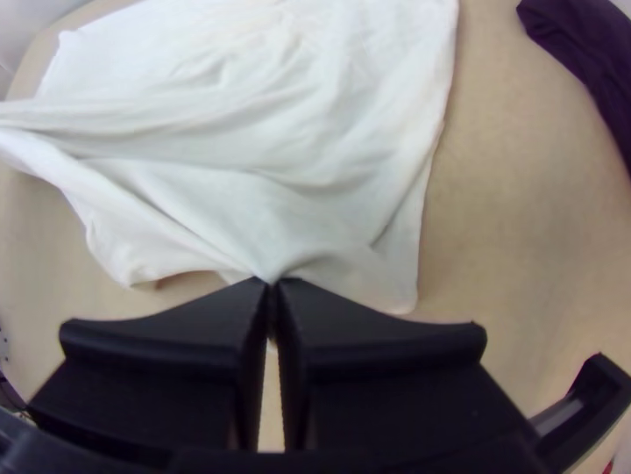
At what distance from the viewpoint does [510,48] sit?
199 mm

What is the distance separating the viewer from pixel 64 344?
0.110 feet

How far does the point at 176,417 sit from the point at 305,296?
0.049 meters

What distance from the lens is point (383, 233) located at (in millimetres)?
198

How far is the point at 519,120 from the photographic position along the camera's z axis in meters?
0.196

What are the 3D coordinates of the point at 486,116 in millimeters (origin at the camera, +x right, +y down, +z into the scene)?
(142, -91, 201)

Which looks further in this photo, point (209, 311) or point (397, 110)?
point (397, 110)

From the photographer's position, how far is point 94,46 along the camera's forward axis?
0.292 meters

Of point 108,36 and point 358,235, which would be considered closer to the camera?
point 358,235

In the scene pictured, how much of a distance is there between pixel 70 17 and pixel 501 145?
75.4 centimetres

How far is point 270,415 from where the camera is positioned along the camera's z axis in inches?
8.15

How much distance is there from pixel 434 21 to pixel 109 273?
0.377 m

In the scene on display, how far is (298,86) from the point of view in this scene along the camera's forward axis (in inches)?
8.85

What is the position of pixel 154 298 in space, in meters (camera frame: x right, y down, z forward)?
(-0.134, 0.056, 0.226)

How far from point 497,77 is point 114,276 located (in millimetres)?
384

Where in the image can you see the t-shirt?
(249, 175)

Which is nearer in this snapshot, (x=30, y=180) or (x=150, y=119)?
(x=150, y=119)

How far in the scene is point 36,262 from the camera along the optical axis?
0.885 feet
